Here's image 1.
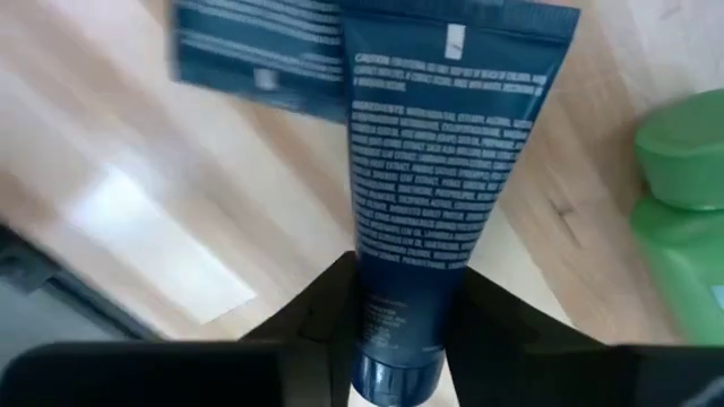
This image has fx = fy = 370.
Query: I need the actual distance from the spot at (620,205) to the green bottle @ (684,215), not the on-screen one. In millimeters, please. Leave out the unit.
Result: 18
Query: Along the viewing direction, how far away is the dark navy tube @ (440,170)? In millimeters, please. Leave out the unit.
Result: 67
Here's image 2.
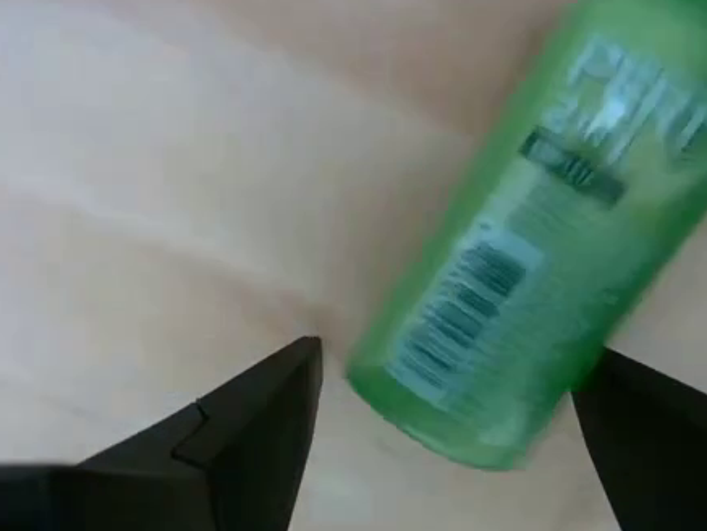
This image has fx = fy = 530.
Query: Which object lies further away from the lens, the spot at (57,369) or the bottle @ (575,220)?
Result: spot at (57,369)
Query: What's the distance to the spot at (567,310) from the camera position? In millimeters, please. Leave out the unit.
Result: 76
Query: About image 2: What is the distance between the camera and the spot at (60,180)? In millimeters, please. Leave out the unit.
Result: 106
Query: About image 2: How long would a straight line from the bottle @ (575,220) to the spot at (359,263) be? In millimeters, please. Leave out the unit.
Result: 45
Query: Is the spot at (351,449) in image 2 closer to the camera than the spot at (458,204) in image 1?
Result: No.
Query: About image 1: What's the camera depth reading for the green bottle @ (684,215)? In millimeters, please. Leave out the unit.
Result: 81
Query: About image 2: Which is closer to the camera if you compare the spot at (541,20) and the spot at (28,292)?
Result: spot at (541,20)
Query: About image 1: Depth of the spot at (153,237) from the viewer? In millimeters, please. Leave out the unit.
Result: 123
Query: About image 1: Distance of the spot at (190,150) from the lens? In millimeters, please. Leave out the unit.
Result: 105
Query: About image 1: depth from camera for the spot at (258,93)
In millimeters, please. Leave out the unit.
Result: 86
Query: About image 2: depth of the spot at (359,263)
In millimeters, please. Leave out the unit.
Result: 105
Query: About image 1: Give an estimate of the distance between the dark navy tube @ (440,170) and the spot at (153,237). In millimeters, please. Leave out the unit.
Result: 103
